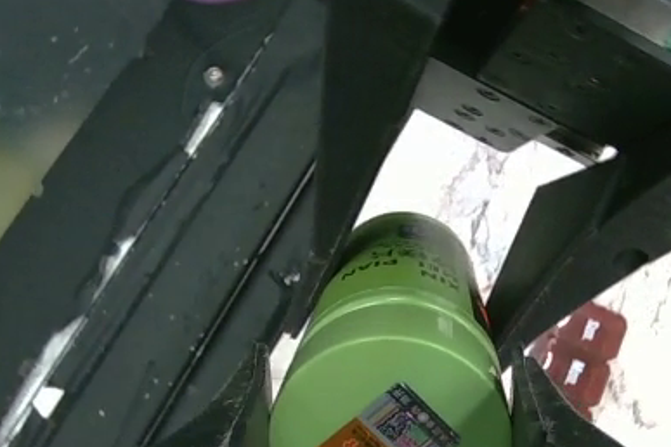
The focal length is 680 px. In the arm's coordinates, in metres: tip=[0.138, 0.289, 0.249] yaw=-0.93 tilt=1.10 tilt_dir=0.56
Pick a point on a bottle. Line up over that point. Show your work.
Bottle: at (390, 413)
Going straight down, the gripper lands at: (401, 376)
Offset right in the image ≈ -0.005 m
Offset up in the image ≈ -0.009 m
Image right, in the arm's axes = (cos(yaw), sin(yaw)) = (cos(-0.93), sin(-0.93)) = (0.598, -0.802)
Image up, in the arm's axes = (-sin(yaw), cos(yaw)) = (0.802, 0.598)
Move = offset right * image right + offset up * image up = -0.005 * (0.598, -0.802) + (-0.009) * (0.802, 0.598) = (-0.010, -0.001) m
New position = tip + move = (0.138, 0.289) + (-0.010, -0.001) = (0.128, 0.288) m
Length of the move = sqrt((-0.010)^2 + (-0.001)^2) = 0.010 m
Lined up before moving (within 0.02 m)? 0.010 < 0.02, so yes
